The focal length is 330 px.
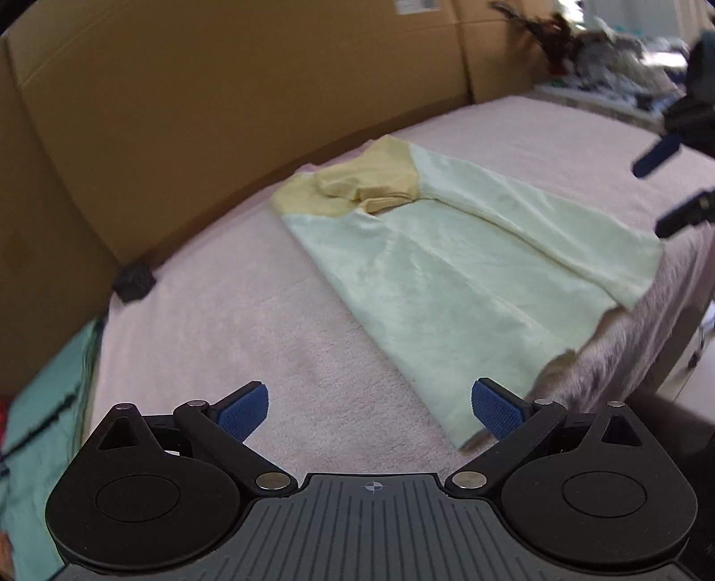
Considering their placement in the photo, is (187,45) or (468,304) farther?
(187,45)

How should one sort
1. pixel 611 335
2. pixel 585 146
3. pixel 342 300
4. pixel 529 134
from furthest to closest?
pixel 529 134
pixel 585 146
pixel 342 300
pixel 611 335

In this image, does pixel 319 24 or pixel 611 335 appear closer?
pixel 611 335

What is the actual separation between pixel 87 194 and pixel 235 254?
0.887ft

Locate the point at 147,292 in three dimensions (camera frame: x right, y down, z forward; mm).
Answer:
(-297, -17, 388)

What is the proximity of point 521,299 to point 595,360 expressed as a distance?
0.208 feet

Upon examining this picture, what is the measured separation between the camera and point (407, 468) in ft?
0.513

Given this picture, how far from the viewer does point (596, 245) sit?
209 mm

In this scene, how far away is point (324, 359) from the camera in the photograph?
0.735 feet

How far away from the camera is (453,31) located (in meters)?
0.406

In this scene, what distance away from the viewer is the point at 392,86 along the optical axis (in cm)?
44.5

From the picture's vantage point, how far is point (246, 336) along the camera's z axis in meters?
0.265

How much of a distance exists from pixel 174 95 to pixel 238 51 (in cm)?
10.4

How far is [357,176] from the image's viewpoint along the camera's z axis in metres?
0.362

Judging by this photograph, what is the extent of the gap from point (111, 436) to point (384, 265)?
222mm

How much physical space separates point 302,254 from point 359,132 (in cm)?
27.7

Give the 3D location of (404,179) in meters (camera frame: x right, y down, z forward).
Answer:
(0.039, -0.131, 0.331)

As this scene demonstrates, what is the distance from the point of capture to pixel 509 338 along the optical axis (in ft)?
0.593

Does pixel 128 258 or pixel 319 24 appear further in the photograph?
pixel 128 258

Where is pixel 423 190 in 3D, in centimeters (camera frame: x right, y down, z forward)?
(5.7, -11.4, 31.8)

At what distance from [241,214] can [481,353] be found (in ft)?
1.278

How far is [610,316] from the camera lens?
0.560ft

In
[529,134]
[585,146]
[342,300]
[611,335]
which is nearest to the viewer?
[611,335]
